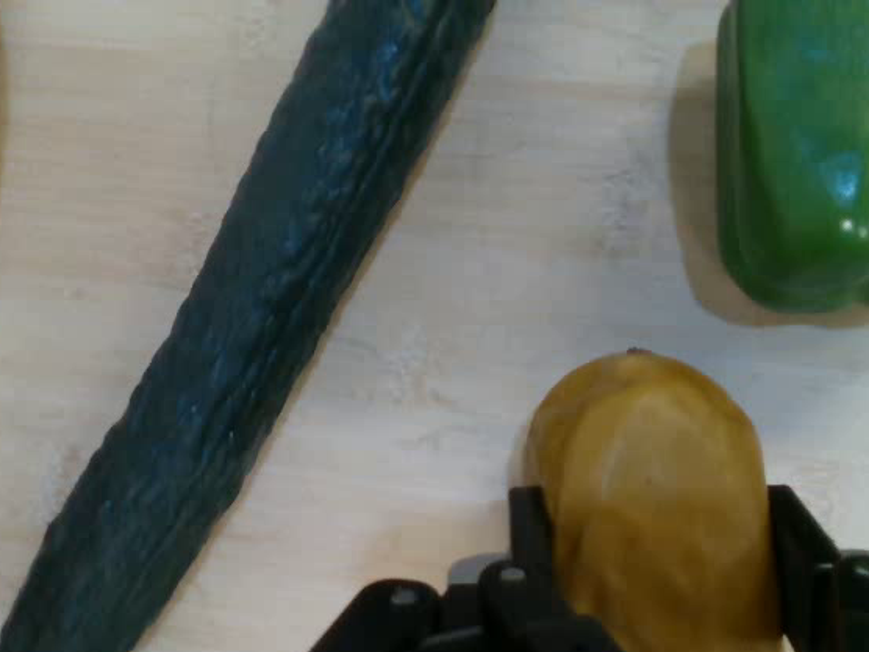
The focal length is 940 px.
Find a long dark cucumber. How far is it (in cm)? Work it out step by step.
Location: (360, 108)
Opposite edges: (168, 338), (285, 401)
Size in pixels = √((285 - 168)² + (401 - 338)²) = 133 px
Real size ≈ 3.4 cm
Depth = focal length · real size / size in pixels = 940 · 3.4 / 133 = 24.0 cm
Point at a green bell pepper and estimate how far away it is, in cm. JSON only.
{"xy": [846, 97], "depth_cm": 19.7}
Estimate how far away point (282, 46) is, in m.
0.29
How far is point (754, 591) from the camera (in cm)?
16.0
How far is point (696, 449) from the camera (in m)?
0.17
